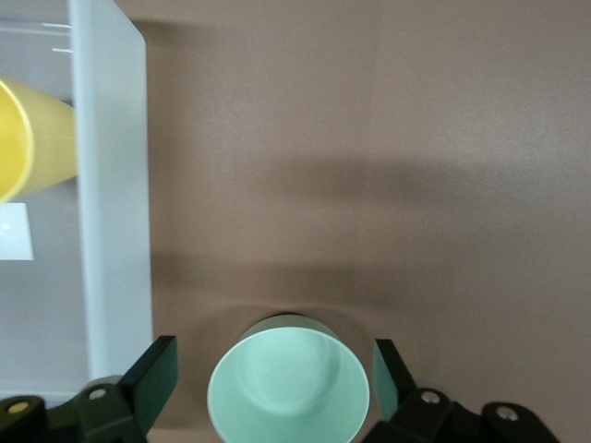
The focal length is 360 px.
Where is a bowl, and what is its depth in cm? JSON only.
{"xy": [289, 384], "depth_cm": 31.1}
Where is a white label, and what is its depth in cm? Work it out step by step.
Pixel: (16, 233)
Edge pixels: (17, 203), (17, 260)
Apparent size = 260 - 203 = 57 px
Actual size: about 4.6 cm
Distance = focal length * actual size / apparent size = 360 * 4.6 / 57 = 29.1 cm
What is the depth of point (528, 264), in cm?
29.5
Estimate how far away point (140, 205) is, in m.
0.256
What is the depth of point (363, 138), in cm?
27.0
